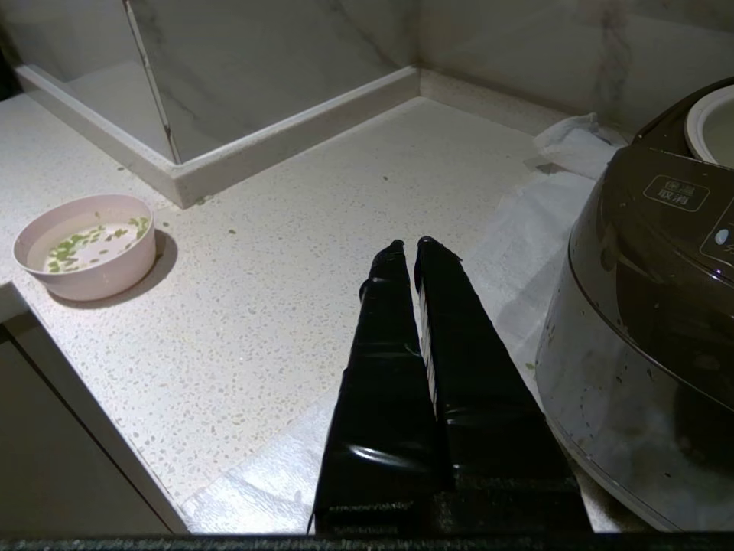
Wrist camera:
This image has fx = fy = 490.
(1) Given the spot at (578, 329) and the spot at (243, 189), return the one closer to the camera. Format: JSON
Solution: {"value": "spot at (578, 329)"}
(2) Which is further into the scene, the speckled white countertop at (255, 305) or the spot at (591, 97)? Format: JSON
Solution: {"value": "spot at (591, 97)"}
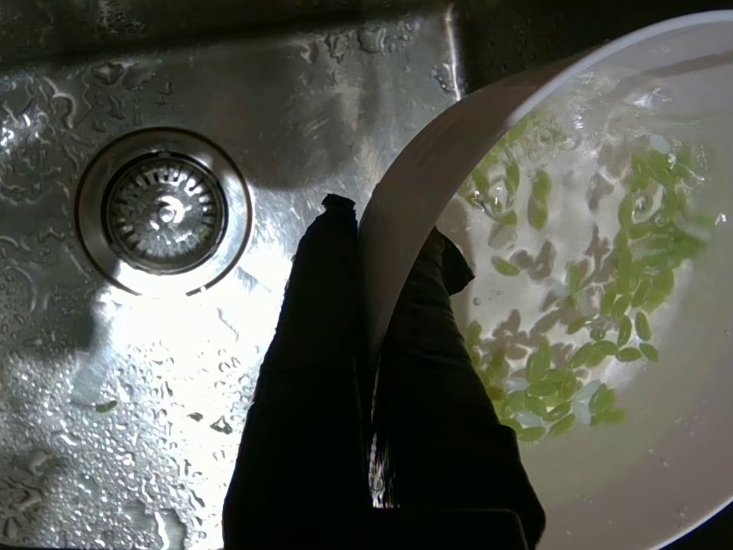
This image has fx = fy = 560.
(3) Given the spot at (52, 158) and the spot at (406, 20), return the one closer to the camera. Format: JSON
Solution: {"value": "spot at (52, 158)"}
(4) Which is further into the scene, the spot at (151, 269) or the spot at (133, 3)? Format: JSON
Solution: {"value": "spot at (151, 269)"}
